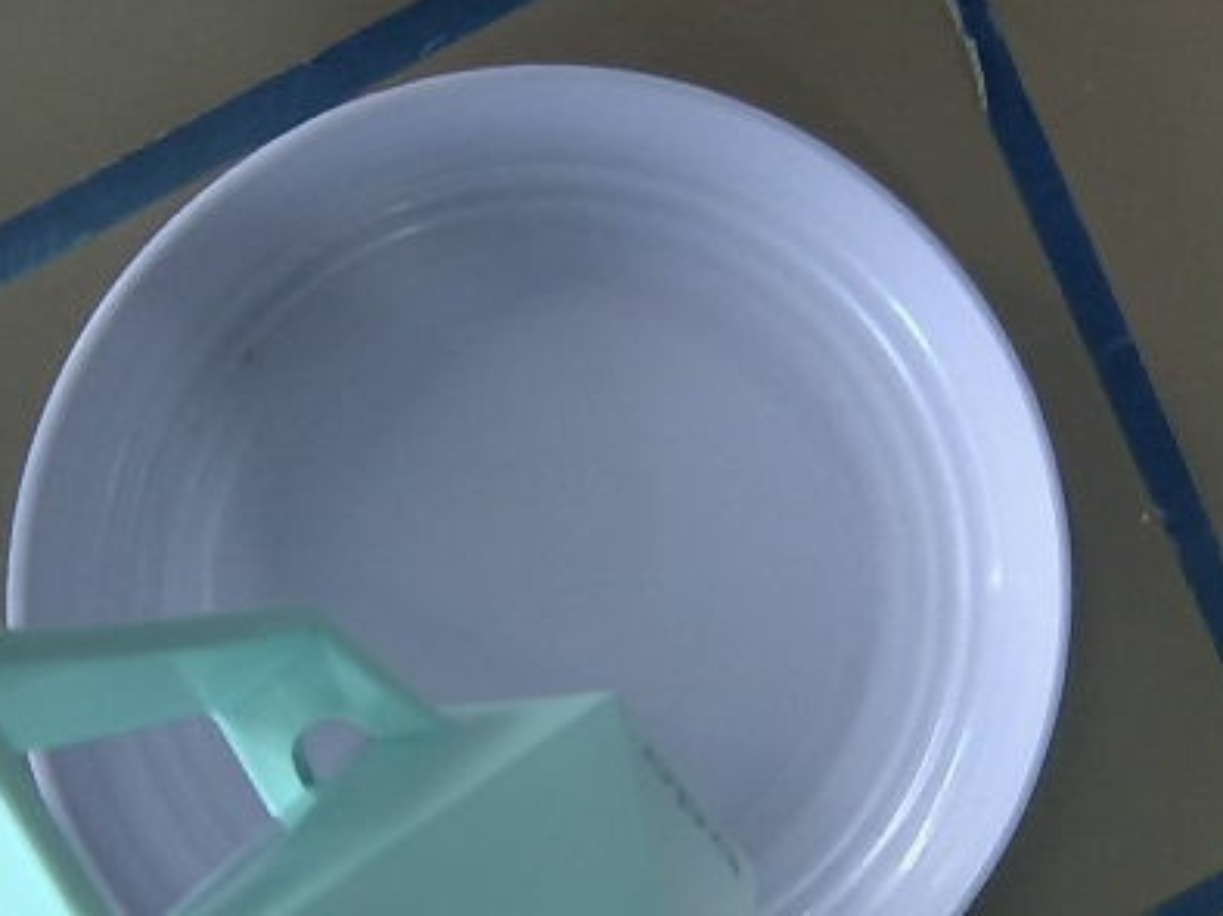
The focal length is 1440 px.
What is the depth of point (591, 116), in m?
0.262
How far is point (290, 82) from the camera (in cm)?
27.3
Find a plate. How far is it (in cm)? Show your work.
Position in the image: (563, 380)
Endpoints: (163, 233), (1044, 750)
Apparent size = √((1044 - 163)² + (750 - 233)²) = 1021 px
Physical size ≈ 19.2 cm
Depth = focal length × physical size / apparent size = 1440 × 19.2 / 1021 = 27.1 cm
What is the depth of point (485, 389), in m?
0.284
